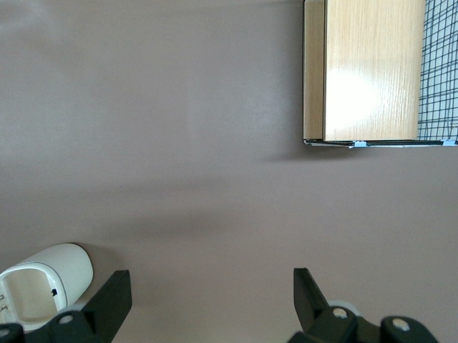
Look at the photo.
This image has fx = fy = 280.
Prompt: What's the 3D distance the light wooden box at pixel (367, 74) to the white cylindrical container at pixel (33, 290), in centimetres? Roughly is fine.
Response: 75 centimeters

